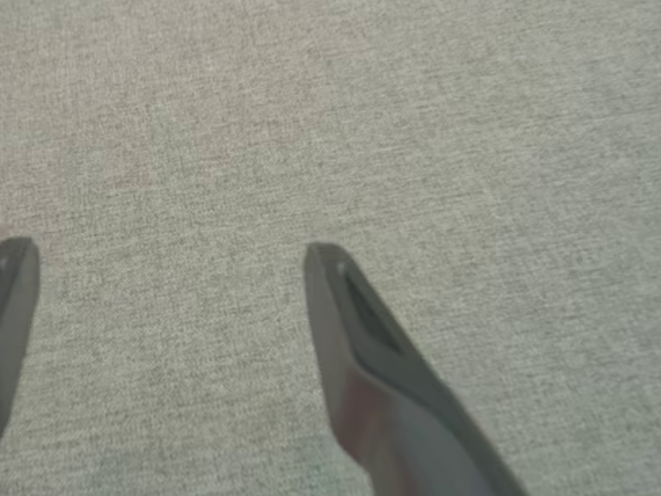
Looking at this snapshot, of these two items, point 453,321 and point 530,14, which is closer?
point 453,321

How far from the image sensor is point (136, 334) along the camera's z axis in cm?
17.4

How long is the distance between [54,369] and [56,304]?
19 millimetres

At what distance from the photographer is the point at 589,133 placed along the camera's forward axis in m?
0.222

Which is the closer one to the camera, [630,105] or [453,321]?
[453,321]

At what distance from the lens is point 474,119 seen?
0.221 meters

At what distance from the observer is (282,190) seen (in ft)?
0.659

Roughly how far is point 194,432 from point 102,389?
0.026 m

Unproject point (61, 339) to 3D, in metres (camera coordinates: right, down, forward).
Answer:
(-0.071, 0.025, 0.171)

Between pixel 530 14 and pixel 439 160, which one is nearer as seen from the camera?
pixel 439 160

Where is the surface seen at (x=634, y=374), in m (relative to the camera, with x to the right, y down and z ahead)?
(0.070, 0.030, 0.185)

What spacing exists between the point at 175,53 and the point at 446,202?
0.103 meters

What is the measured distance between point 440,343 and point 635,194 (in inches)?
2.93

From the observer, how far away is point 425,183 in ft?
0.678

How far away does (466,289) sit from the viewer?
0.191m

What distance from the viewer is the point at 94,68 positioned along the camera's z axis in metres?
0.220

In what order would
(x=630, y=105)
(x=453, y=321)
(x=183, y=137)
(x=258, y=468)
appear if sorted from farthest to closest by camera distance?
(x=630, y=105) → (x=183, y=137) → (x=453, y=321) → (x=258, y=468)

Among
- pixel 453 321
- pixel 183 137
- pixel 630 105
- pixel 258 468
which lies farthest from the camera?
pixel 630 105

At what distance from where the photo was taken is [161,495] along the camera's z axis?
0.157 m

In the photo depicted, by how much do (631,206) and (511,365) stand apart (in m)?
0.062

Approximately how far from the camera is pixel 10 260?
0.296ft

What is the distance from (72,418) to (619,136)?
17.7cm

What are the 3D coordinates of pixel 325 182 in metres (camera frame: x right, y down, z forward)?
(-0.002, -0.019, 0.204)
